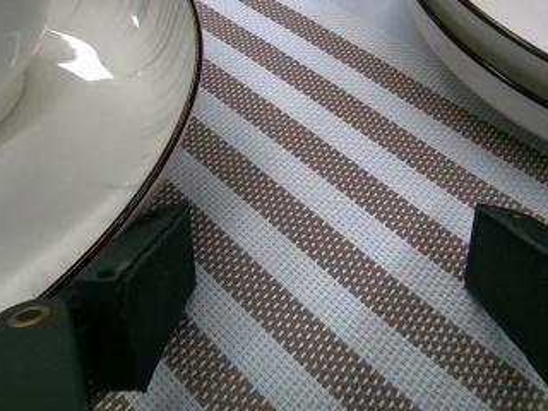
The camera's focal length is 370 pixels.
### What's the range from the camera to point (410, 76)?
That's 13.6 cm.

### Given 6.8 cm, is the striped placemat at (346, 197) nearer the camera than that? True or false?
false

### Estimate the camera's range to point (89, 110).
12.5 cm from the camera.

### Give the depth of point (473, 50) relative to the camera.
9.6 cm.

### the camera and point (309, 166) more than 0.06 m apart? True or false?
true

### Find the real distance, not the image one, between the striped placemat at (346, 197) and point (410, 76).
About 5.9 cm.

